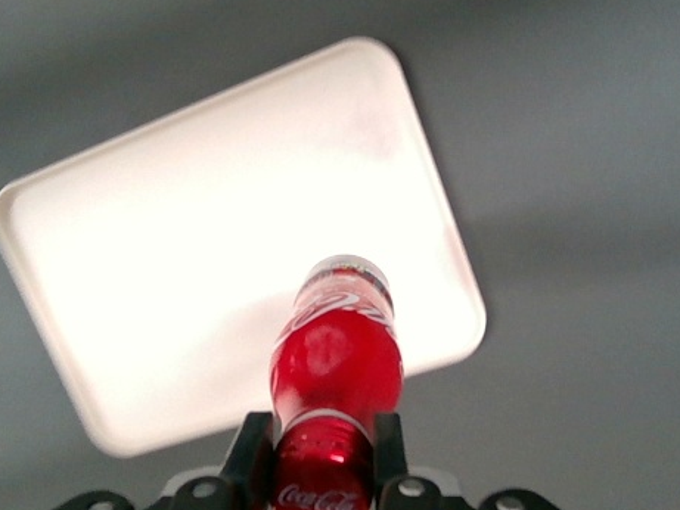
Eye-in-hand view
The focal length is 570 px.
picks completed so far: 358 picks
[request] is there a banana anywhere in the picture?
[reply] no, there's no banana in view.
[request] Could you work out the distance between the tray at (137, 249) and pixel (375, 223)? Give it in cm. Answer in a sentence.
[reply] The distance separating the tray at (137, 249) and pixel (375, 223) is roughly 20.3 centimeters.
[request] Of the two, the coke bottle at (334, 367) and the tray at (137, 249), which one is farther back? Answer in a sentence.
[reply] Of the coke bottle at (334, 367) and the tray at (137, 249), the one with the larger depth is the tray.
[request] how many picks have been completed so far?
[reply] 358 picks
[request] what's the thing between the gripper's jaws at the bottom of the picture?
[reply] a red coca-cola bottle
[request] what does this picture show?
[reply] a gripper is holding a red coca-cola bottle over a pale rectangular tray on a grey surface.
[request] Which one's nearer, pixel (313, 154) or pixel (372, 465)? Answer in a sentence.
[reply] For pixel (313, 154) versus pixel (372, 465), closer to the camera is pixel (372, 465).
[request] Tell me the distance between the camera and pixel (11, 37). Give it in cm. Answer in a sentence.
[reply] From the viewpoint of this photo, pixel (11, 37) is 45.8 centimeters away.
